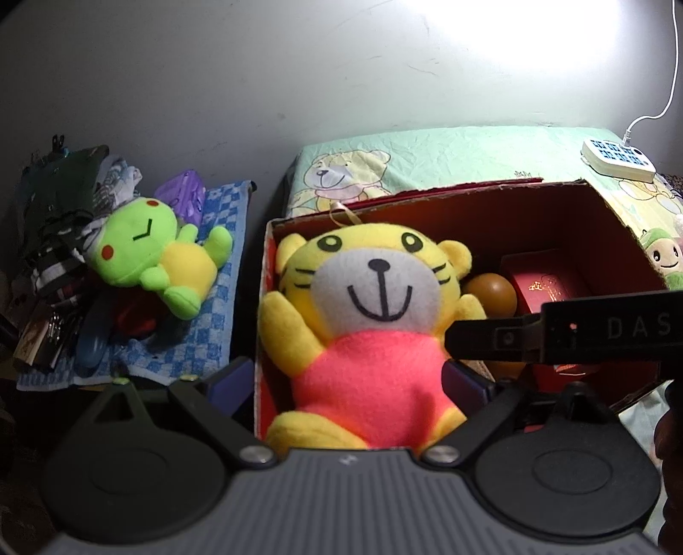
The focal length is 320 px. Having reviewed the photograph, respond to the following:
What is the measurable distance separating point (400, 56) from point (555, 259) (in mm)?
449

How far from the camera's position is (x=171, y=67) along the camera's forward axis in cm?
42.7

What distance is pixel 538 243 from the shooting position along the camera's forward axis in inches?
11.06

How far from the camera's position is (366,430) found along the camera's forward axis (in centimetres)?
14.2

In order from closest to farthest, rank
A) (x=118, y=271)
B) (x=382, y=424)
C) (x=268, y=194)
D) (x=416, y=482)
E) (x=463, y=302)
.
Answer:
1. (x=416, y=482)
2. (x=382, y=424)
3. (x=463, y=302)
4. (x=118, y=271)
5. (x=268, y=194)

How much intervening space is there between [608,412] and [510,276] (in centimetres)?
23.2

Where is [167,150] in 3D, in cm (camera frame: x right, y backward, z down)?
(-40.5, -56.8, -29.3)

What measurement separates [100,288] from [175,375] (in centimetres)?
24.5

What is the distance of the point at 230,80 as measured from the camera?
1.565 ft

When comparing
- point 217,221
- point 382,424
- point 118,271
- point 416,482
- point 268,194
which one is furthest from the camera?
point 268,194

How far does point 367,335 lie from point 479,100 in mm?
595

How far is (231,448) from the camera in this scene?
61 mm

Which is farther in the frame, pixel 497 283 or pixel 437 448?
pixel 497 283

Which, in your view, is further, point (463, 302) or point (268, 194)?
point (268, 194)

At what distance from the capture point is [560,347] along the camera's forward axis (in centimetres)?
7.8

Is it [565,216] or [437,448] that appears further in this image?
[565,216]

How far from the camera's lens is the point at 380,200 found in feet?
0.787

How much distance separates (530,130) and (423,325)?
60.9 centimetres

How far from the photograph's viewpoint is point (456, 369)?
4.92 inches

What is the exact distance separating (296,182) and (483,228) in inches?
13.77

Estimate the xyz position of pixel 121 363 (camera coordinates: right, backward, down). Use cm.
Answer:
(-29.2, -31.7, 10.0)

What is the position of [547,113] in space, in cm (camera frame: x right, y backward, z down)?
(43.9, -53.7, -38.3)

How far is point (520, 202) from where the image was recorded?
0.788 feet
